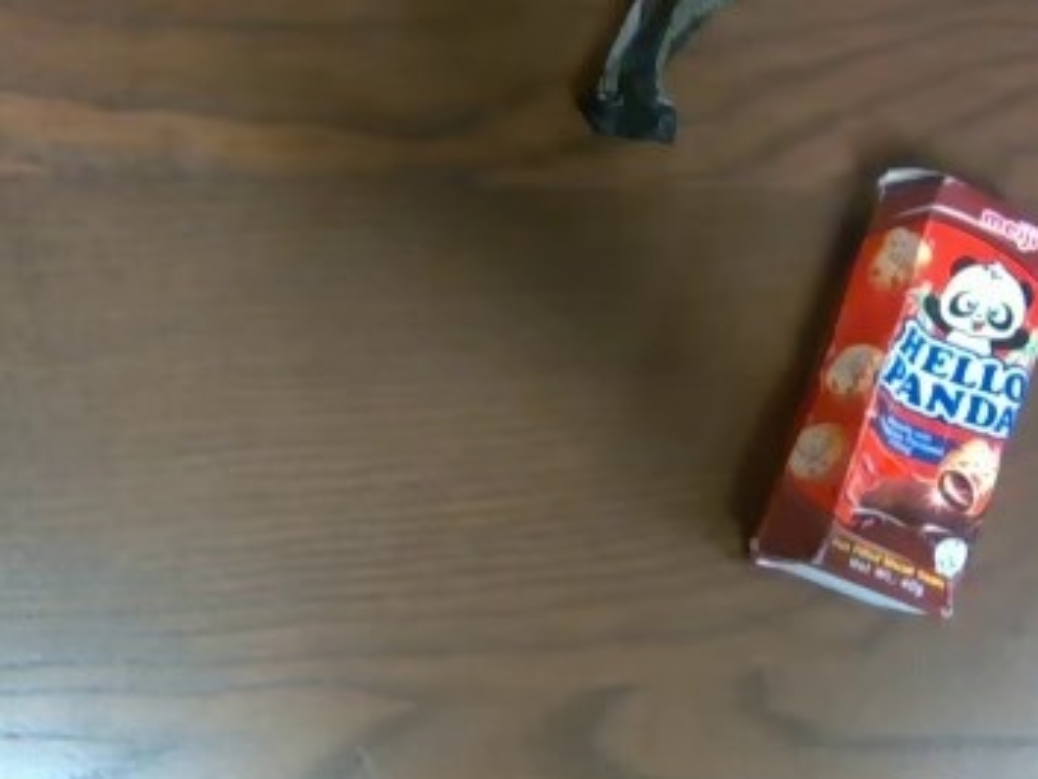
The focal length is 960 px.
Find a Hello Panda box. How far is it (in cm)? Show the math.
Pixel: (930, 360)
Edge pixels: (847, 591), (987, 195)
Size in pixels = √((987 − 847)² + (591 − 195)²) = 420 px
Real size ≈ 14.4 cm
Depth = focal length × real size ÷ size in pixels = 960 × 14.4 ÷ 420 = 32.9 cm
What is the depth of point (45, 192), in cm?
29.3
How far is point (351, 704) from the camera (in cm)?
32.4
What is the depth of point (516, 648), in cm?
33.8
